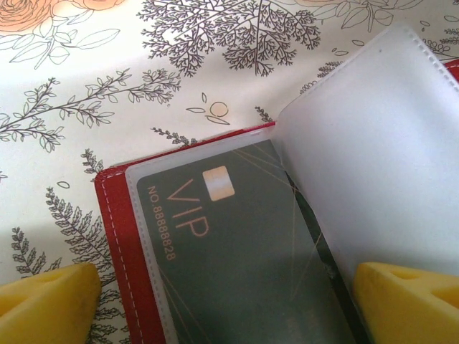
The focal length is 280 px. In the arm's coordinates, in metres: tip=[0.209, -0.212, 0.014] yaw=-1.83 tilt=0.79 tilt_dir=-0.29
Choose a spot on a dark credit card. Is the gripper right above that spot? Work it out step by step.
Dark credit card: at (237, 244)
Where the gripper would land: (237, 274)
Error right in the image ≈ -0.001 m
Error up in the image ≈ 0.010 m
Image right, in the arm's axes = (cos(yaw), sin(yaw)) = (cos(-1.83), sin(-1.83)) = (-0.256, -0.967)
Image up, in the arm's axes = (-sin(yaw), cos(yaw)) = (0.967, -0.256)
Move = error right × image right + error up × image up = -0.001 × (-0.256, -0.967) + 0.010 × (0.967, -0.256) = (0.010, -0.002) m
Goal = tip + move = (0.209, -0.212) + (0.010, -0.002) = (0.219, -0.214) m
Length of the move = √(0.010² + (-0.002)²) = 0.010 m
Lined up (within 0.02 m)? 0.010 < 0.02, so yes
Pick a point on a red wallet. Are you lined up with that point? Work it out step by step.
Red wallet: at (118, 222)
Where the gripper would land: (237, 274)
Error right in the image ≈ -0.042 m
Error up in the image ≈ 0.018 m
Image right, in the arm's axes = (cos(yaw), sin(yaw)) = (cos(-1.83), sin(-1.83)) = (-0.256, -0.967)
Image up, in the arm's axes = (-sin(yaw), cos(yaw)) = (0.967, -0.256)
Move = error right × image right + error up × image up = -0.042 × (-0.256, -0.967) + 0.018 × (0.967, -0.256) = (0.028, 0.036) m
Goal = tip + move = (0.209, -0.212) + (0.028, 0.036) = (0.237, -0.176) m
Length of the move = √(0.028² + 0.036²) = 0.046 m
Lined up (within 0.02 m)? 0.046 ≥ 0.02, so no
